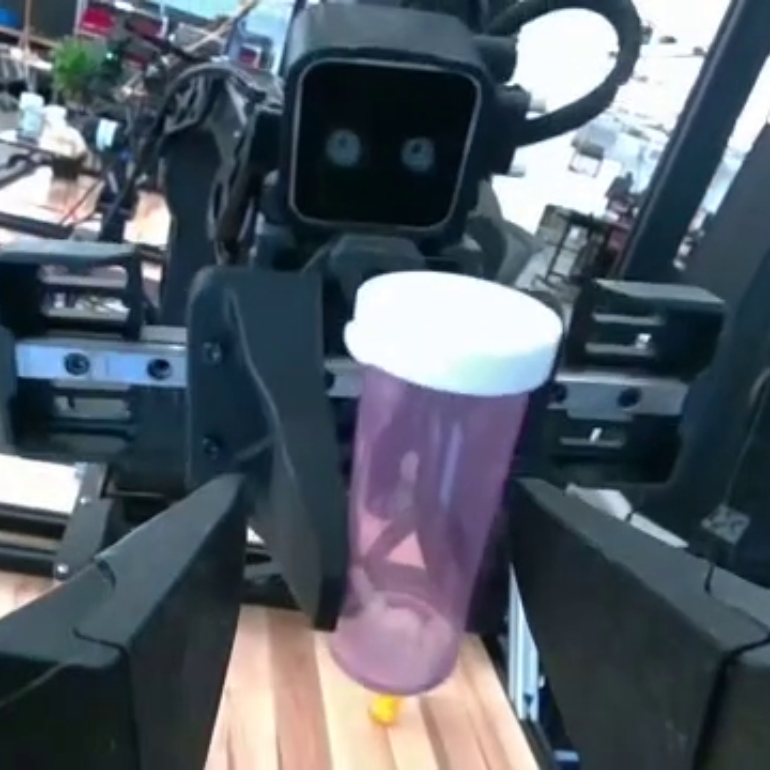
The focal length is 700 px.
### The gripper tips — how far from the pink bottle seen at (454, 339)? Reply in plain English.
Straight-line range from the fingertips to the pink bottle seen at (454, 339): 29 millimetres.

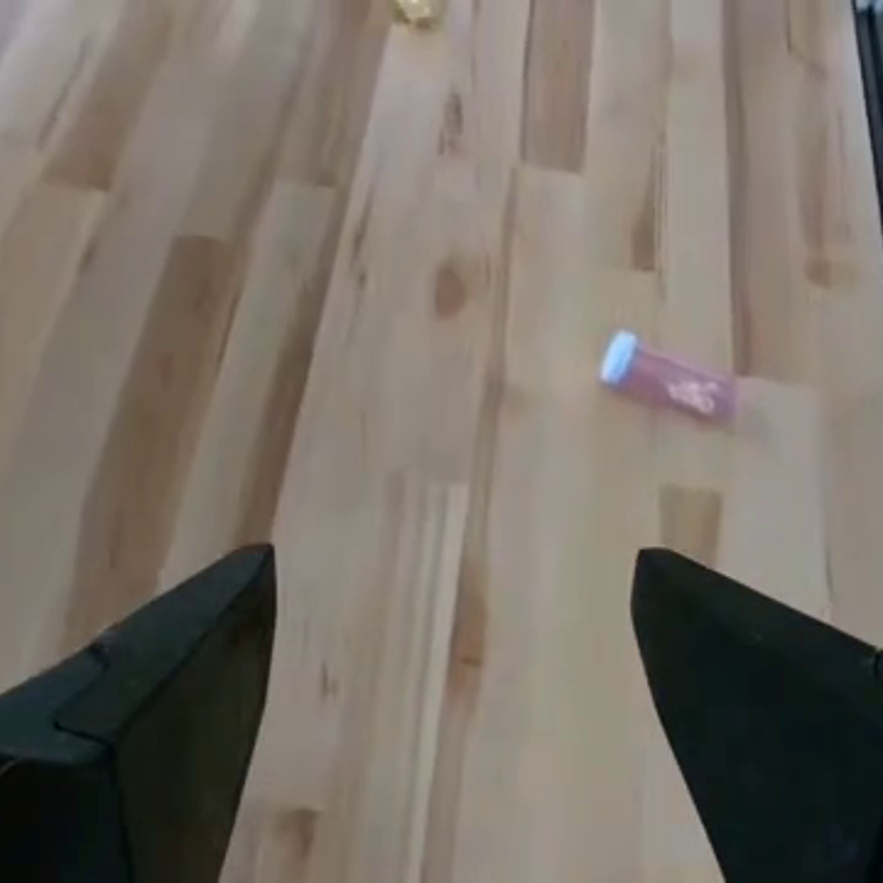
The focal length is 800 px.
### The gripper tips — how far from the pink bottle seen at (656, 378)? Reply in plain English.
Straight-line range from the fingertips to the pink bottle seen at (656, 378): 331 millimetres.

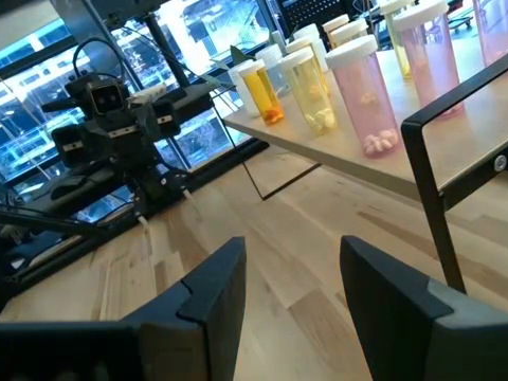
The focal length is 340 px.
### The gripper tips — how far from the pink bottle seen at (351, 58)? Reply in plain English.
Straight-line range from the fingertips to the pink bottle seen at (351, 58): 128 millimetres.

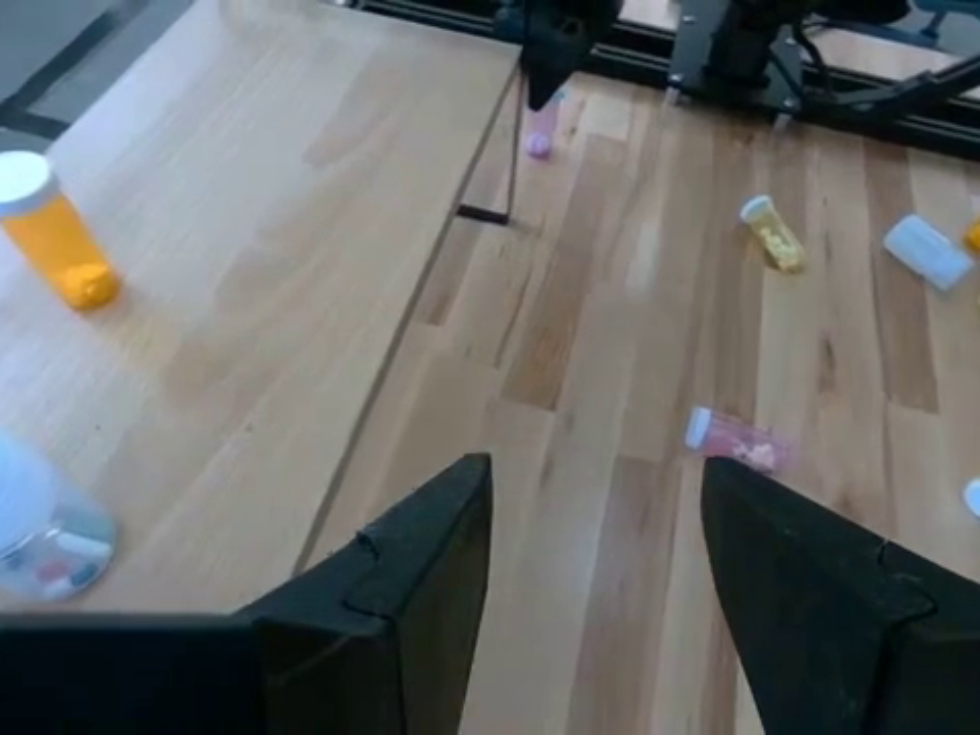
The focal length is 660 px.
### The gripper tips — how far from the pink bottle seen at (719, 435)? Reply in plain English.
Straight-line range from the fingertips to the pink bottle seen at (719, 435): 335 millimetres.

